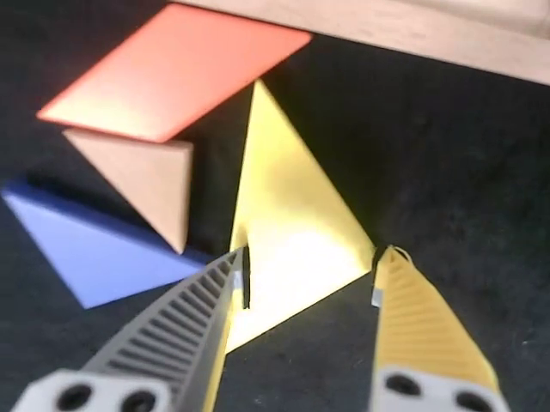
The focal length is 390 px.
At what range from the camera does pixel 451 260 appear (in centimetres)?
13.0

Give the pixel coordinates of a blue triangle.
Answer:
(87, 249)

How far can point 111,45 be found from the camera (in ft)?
0.34

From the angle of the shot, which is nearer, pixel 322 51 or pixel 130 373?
pixel 130 373

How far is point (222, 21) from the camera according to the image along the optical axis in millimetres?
101

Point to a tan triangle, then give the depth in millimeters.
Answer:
(142,177), 119 millimeters

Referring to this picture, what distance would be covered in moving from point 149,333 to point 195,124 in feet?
0.20

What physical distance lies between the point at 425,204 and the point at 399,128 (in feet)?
0.09

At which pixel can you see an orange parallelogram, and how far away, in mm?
[171, 74], 107 mm

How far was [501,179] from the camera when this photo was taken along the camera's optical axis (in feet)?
0.39

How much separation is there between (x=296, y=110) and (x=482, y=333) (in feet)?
0.35

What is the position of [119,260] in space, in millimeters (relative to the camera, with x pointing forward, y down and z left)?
(131, 20, 49)

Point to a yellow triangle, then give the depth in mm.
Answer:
(292, 215), 123 mm

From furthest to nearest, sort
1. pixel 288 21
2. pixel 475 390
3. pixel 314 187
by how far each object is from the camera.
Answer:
pixel 314 187
pixel 288 21
pixel 475 390

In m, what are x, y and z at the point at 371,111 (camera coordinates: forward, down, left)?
(0.111, -0.026, -0.030)

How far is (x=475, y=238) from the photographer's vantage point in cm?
12.6

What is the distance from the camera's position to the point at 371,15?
9.6 centimetres

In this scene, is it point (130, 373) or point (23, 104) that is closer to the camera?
point (130, 373)

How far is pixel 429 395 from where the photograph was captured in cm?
6.9

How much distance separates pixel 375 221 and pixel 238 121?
0.176 ft

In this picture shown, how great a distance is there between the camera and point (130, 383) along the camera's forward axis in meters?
0.07
